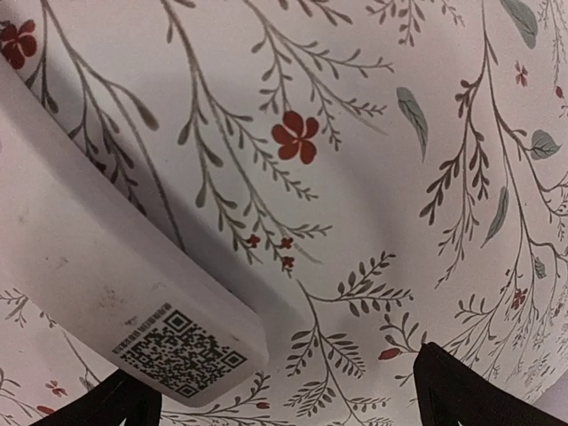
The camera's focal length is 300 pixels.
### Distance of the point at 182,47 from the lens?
Its depth is about 67 mm.

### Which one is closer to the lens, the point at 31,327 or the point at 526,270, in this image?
Closer: the point at 31,327

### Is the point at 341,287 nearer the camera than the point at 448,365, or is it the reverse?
The point at 448,365, I think.

